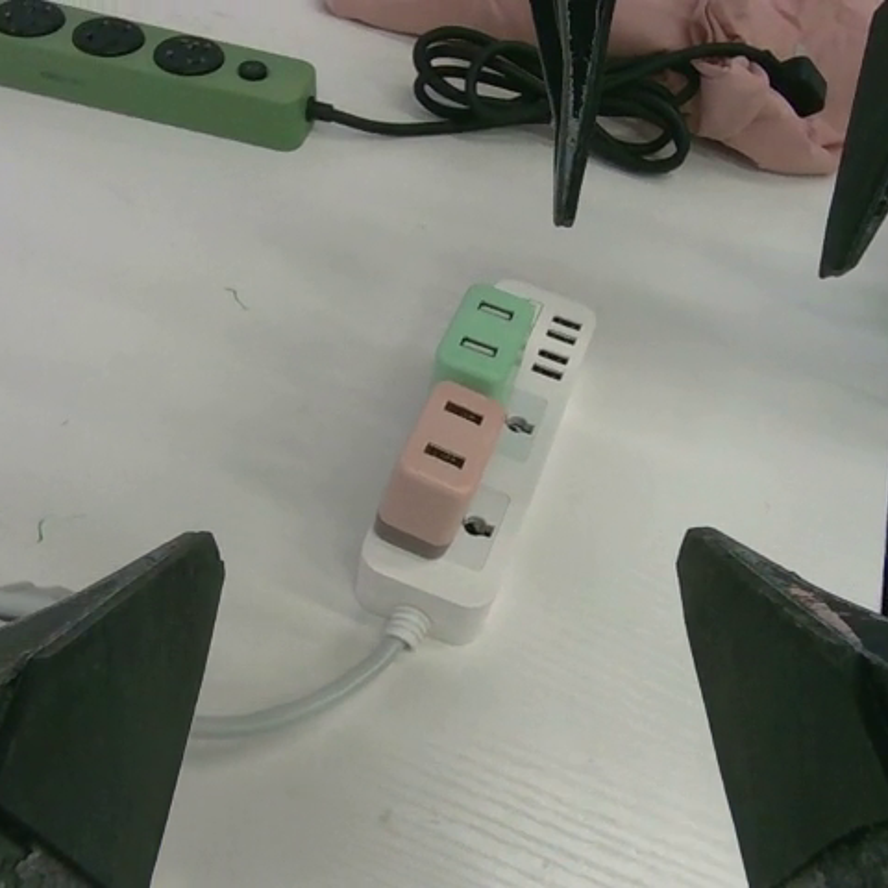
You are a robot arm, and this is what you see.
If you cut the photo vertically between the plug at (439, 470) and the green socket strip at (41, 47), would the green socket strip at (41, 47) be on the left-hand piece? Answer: yes
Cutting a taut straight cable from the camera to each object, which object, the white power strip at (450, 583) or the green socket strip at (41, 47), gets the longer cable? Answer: the green socket strip
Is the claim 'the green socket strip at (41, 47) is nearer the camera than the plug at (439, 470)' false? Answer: yes
